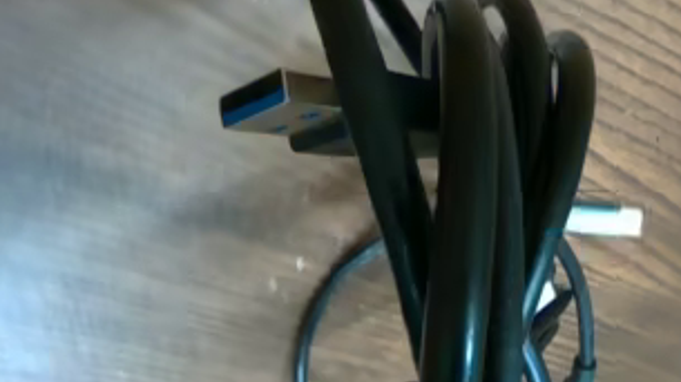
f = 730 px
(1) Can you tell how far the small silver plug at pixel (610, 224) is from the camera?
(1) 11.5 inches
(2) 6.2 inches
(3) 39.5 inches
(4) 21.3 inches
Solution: (1)
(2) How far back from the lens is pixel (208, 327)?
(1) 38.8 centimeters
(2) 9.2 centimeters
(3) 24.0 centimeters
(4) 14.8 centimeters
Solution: (3)
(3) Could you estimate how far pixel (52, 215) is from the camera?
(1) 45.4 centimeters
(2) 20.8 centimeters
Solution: (2)
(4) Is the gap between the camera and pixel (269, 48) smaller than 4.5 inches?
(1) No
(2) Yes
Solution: (1)
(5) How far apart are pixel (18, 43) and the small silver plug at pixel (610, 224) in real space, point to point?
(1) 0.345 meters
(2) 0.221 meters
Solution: (2)
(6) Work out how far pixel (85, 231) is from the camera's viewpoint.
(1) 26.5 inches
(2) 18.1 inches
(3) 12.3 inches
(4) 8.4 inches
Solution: (4)
